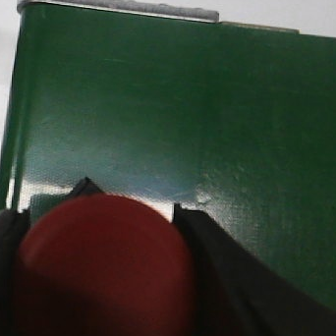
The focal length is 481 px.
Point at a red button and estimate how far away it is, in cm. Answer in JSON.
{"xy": [106, 286], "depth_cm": 9.7}
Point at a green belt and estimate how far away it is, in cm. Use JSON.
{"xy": [225, 134], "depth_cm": 18.6}
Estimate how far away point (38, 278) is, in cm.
9.8
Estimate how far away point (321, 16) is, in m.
0.27
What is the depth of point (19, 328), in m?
0.10
